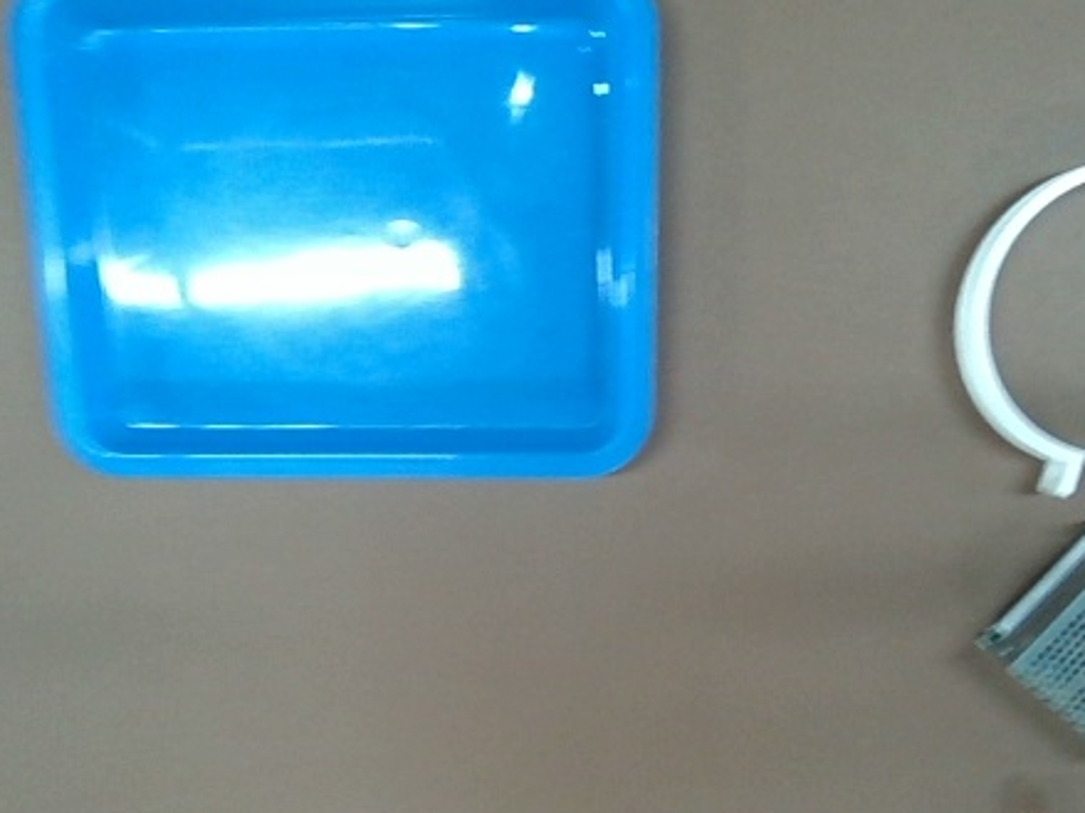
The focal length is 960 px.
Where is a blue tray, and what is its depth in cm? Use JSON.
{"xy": [342, 191], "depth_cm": 52.6}
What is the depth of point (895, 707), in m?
0.58
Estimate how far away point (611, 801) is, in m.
0.60
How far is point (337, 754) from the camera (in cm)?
60.0
